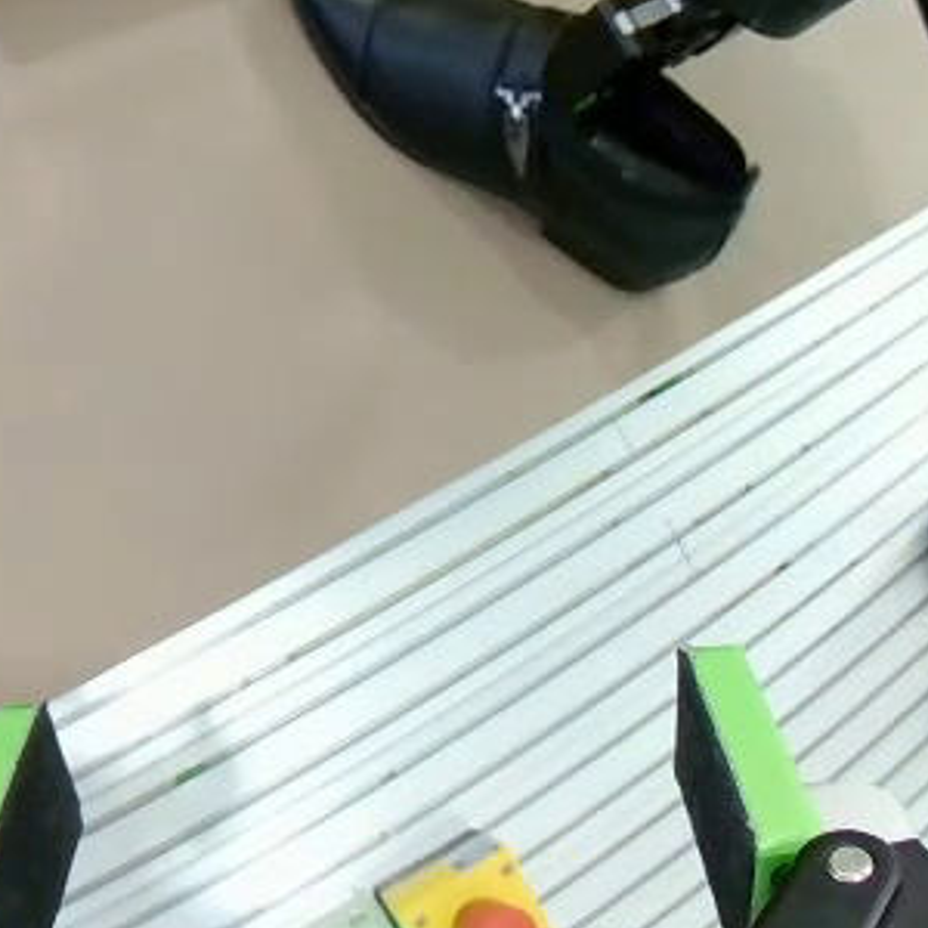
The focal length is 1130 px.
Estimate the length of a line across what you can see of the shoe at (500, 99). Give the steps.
Actual size ≈ 9.9 cm
Edges: (452, 176), (558, 9)
Size in pixels = √((558 - 452)² + (176 - 9)²) = 198 px
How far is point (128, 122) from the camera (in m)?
0.545
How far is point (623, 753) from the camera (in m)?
0.680
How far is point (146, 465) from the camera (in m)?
0.511
